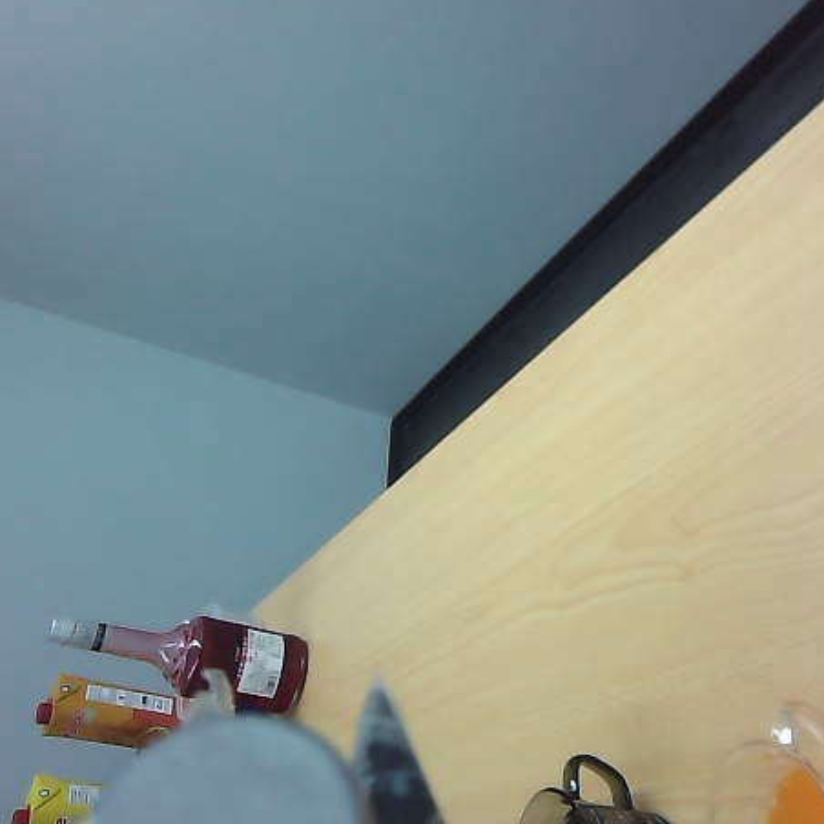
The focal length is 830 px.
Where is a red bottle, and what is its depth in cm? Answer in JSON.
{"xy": [265, 664], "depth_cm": 93.4}
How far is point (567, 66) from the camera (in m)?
1.670
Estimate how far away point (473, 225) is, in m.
2.017
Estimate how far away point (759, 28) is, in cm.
160.8
